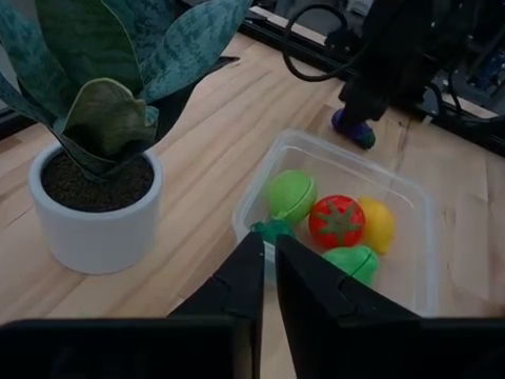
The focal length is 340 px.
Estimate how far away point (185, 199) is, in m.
0.366
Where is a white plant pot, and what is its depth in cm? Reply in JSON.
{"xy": [100, 242], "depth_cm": 25.6}
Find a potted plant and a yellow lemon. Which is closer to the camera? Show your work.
Potted plant: at (114, 59), depth ≈ 17.8 cm
Yellow lemon: at (380, 221), depth ≈ 34.6 cm
Compare the depths: 17.8 < 34.6
Answer: potted plant
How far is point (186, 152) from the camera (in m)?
0.419
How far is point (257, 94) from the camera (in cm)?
56.1
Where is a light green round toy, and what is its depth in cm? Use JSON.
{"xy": [355, 259], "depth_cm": 29.3}
